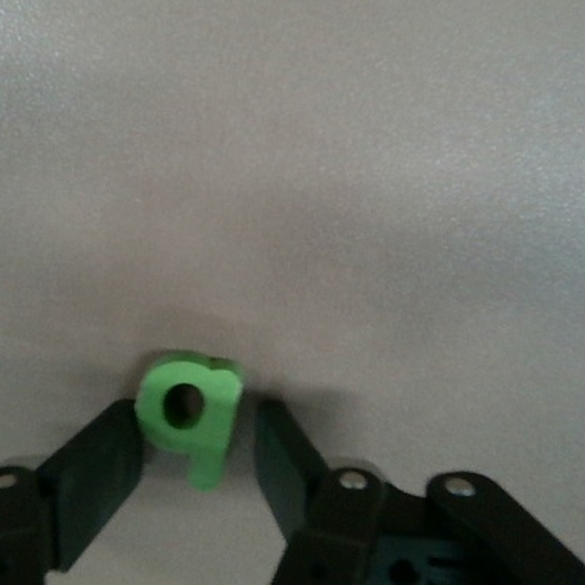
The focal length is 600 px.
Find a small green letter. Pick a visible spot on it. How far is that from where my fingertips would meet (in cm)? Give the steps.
Where the fingertips would meet: at (197, 448), depth ≈ 16.4 cm
Small green letter: at (190, 392), depth ≈ 15.0 cm
Forward = object depth - fingertip depth = 15.0 - 16.4 = -1.4 cm
Right of the fingertips ≈ -0.1 cm
Down from the fingertips ≈ -2.0 cm
Distance = √(forward² + right² + down²) = √((-1.4)² + (-0.1)² + (-2.0)²) = 2.4 cm
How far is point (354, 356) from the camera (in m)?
0.15
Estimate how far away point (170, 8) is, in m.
0.14
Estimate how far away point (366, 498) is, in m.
0.11
